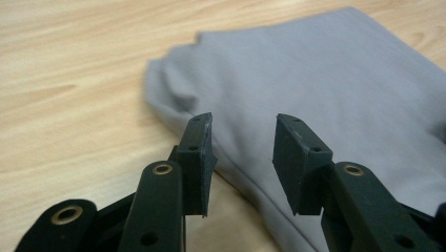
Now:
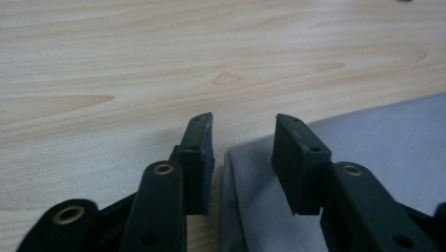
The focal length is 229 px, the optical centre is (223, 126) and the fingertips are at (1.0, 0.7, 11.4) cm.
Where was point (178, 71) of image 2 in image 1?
[127, 60]
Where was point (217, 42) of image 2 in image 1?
[158, 33]
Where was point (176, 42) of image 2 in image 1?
[123, 39]
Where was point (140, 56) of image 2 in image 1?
[94, 53]
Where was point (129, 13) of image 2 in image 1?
[82, 23]
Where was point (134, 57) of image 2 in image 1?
[89, 55]
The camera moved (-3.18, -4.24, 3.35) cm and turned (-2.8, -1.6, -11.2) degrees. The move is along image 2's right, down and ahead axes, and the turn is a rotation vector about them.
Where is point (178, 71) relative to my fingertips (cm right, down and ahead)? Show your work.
Same point in image 1: (127, 60)
Lens distortion: small
Without the rotation = (127, 60) rotated by (2.8, 1.6, 11.2) degrees = (149, 32)
Disparity in y = 32 - 71 = -39 px
Pixels from centre = 32 - 126 = -94 px
Depth = (focal length × move down - pixels from centre × move ahead) / disparity = (229 × (-4.24) - (-94) × 3.35) / (-39) = (-970.96 - (-314.9)) / (-39) = -656.06 / (-39) = 16.8 cm
Right of the camera = (x - centre x) × depth / focal length = (178 - 223) × 16.8 / 229 = -3.3 cm
Down from the camera = (y - centre y) × depth / focal length = (71 - 126) × 16.8 / 229 = -4.0 cm
From the fingertips = (right, down, depth) - fingertips = (-3.3, -4.0, 16.8) - (1.0, 0.7, 11.4) = (-4.3, -4.7, 5.4) cm
Between the fingers? no
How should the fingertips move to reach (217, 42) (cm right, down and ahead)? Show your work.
Same point in image 1: (158, 33)
Lens distortion: small
Without the rotation = (158, 33) rotated by (2.8, 1.6, 11.2) degrees = (184, 10)
Disparity in x = 184 - 217 = -33 px
Pixels from centre = 184 - 223 = -39 px
Depth = (focal length × move right - pixels from centre × move ahead) / disparity = (229 × (-3.18) - (-39) × 3.35) / (-33) = (-728.22 - (-130.65)) / (-33) = -597.57 / (-33) = 18.1 cm
Right of the camera = (x - centre x) × depth / focal length = (217 - 223) × 18.1 / 229 = -0.5 cm
Down from the camera = (y - centre y) × depth / focal length = (42 - 126) × 18.1 / 229 = -6.6 cm
From the fingertips = (right, down, depth) - fingertips = (-0.5, -6.6, 18.1) - (1.0, 0.7, 11.4) = (-1.5, -7.3, 6.7) cm
Between the fingers? no
